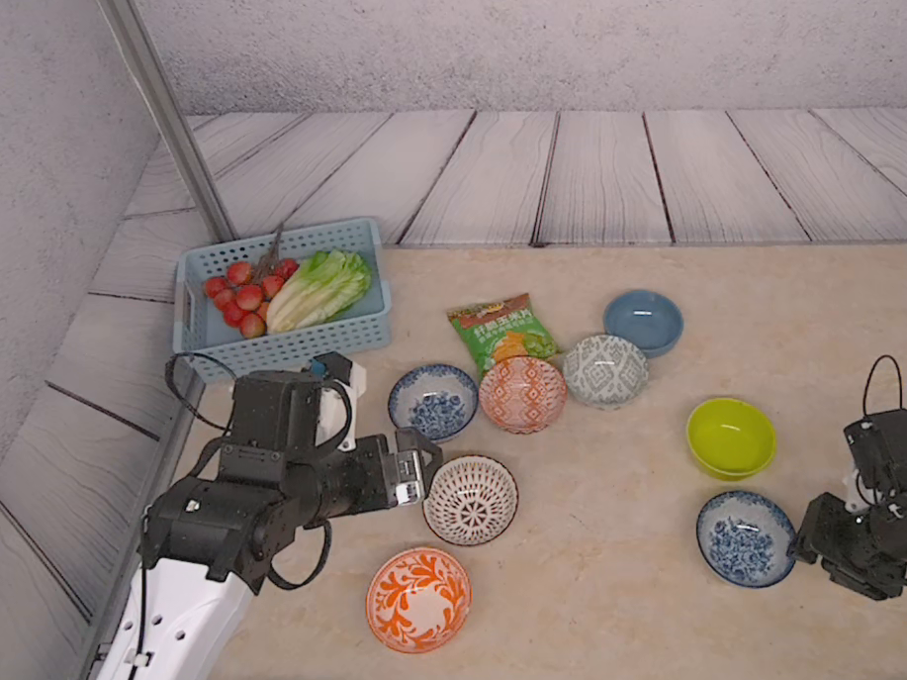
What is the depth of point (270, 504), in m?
0.512
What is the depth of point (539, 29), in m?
0.990
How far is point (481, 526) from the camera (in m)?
0.911
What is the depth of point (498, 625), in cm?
85.1
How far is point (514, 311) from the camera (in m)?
1.102
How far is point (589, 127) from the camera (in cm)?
109.7
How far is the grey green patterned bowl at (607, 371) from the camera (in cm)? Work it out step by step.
Real span ≈ 12.1 cm
Endpoints: (568, 351), (646, 391)
Span in the image = √((646 - 568)² + (391 - 351)²) = 88 px
Focal length ≈ 750 px
Depth = focal length · real span / span in the image = 750 · 12.1 / 88 = 103.1 cm
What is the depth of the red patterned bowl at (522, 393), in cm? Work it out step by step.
Real span ≈ 11.5 cm
Endpoints: (480, 393), (564, 393)
Span in the image = 564 - 480 = 84 px
Depth = focal length · real span / span in the image = 750 · 11.5 / 84 = 102.7 cm
